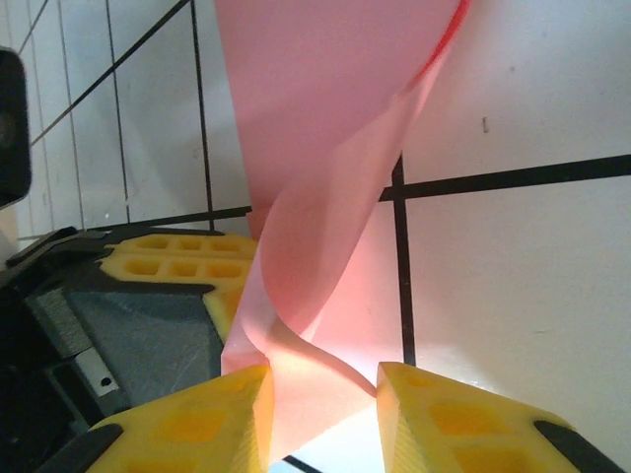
Tell me the along-axis distance from the gripper's tips to the pink sheet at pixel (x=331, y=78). [cm] Just the number. 6.5
From what the wrist cam shows, up or down to be dead-on the pink sheet? up
How far apart sideways are the gripper tips and the pink sheet, and in what direction? [cm] right by 0.3
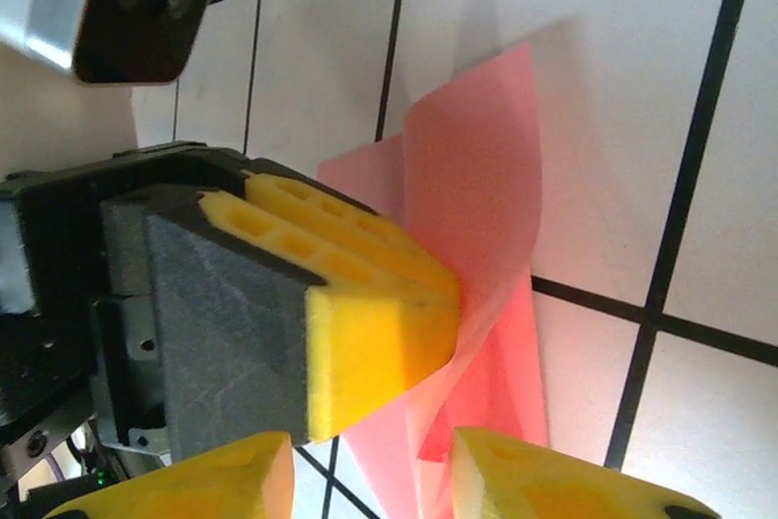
Tell me the along-axis distance from the gripper's tips to the pink sheet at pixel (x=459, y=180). [cm] Just the number. 7.4
From what the wrist cam shows, up or down to be dead-on the pink sheet? up
How far apart sideways are the gripper tips and the pink sheet, and in what direction? [cm] right by 2.6
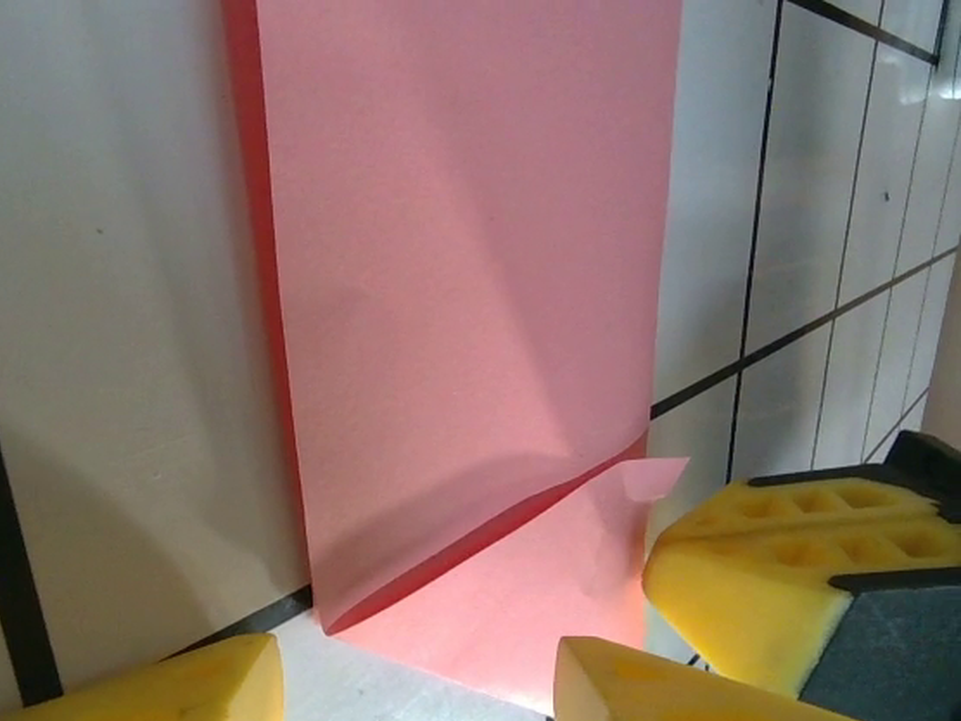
Tell me the along-axis distance from the gripper's tips to the paper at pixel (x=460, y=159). [cm] Just the number. 4.2
From what the wrist cam shows, up or down to be dead-on the paper? up
How far apart sideways are the gripper tips and the paper, and in what direction? [cm] right by 0.7
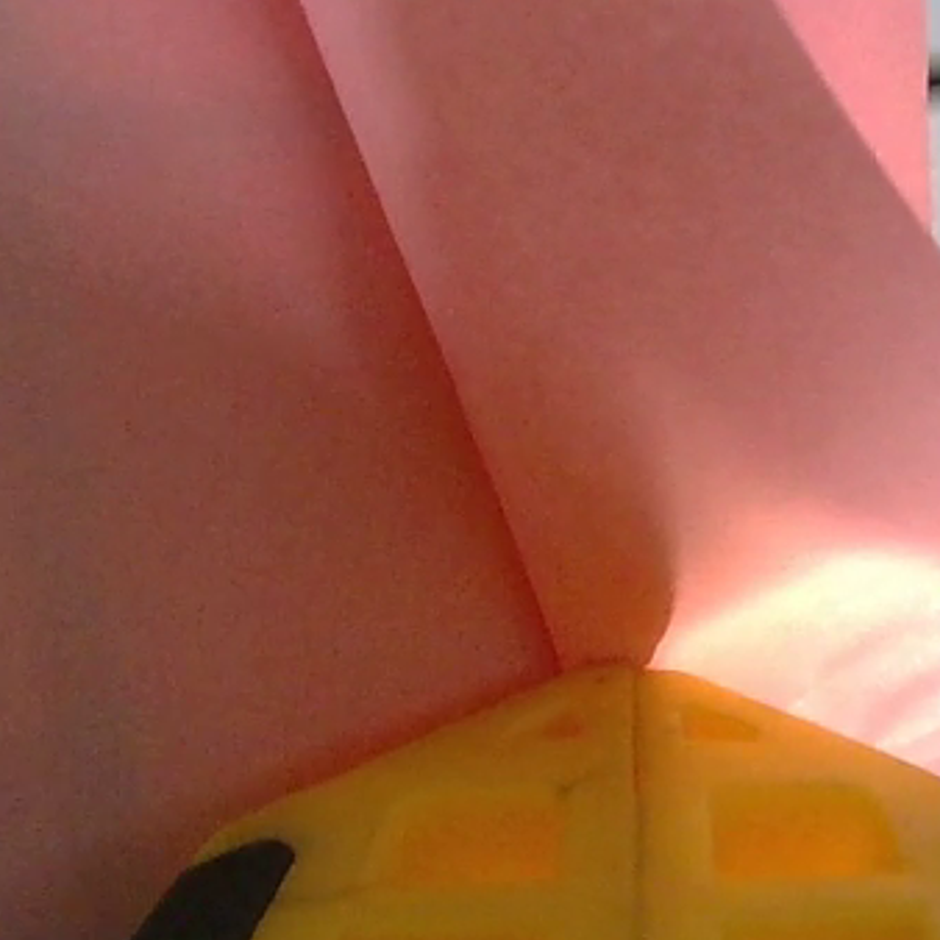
From what the wrist cam shows, up or down to be dead-on the pink paper at pixel (x=785, y=471)? up
How far apart sideways are the gripper tips and the pink paper at pixel (x=785, y=471), and in what direction? [cm] right by 1.3
